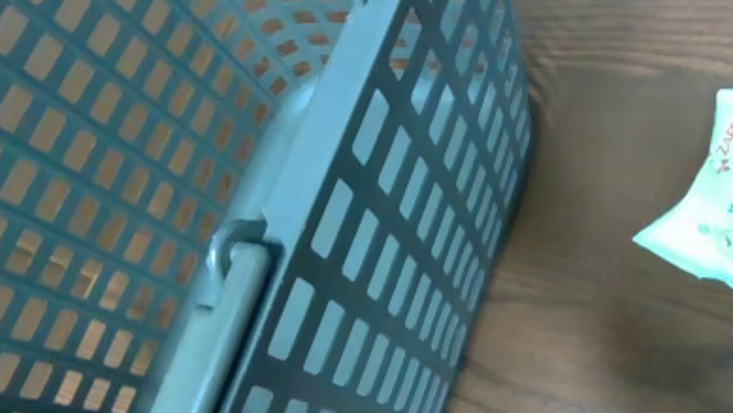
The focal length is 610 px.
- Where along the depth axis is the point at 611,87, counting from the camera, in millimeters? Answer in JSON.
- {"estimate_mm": 456}
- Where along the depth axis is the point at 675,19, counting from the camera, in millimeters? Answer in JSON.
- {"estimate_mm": 458}
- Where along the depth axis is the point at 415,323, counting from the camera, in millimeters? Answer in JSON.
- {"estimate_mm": 290}
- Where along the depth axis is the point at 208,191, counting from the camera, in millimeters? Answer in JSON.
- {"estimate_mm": 494}
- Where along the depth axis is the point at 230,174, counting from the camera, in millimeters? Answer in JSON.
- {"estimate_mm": 509}
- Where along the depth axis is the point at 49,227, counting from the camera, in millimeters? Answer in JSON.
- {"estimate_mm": 383}
